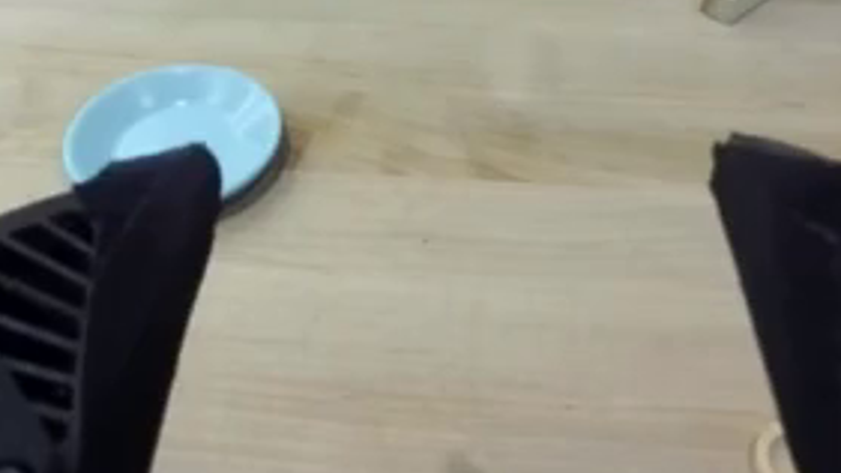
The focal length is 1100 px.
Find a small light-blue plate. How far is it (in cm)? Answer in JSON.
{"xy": [163, 109], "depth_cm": 42.4}
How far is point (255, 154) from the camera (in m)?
0.40
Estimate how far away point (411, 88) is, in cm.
44.1
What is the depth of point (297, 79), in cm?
44.5
